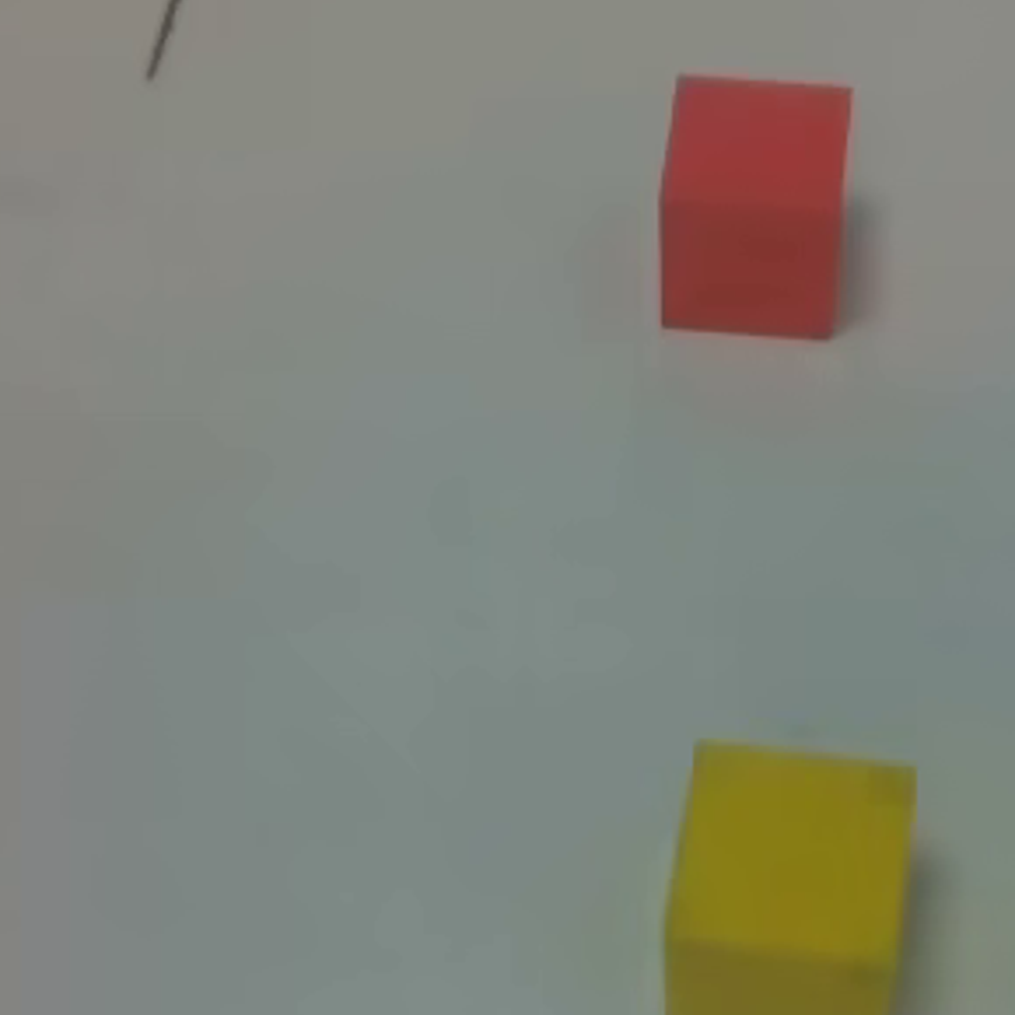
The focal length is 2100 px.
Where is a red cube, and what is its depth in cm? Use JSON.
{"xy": [757, 201], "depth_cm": 46.6}
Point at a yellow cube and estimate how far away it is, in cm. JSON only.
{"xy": [792, 897], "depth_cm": 36.1}
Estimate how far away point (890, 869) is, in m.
0.364
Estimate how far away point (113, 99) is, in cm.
55.0
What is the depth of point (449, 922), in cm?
40.3
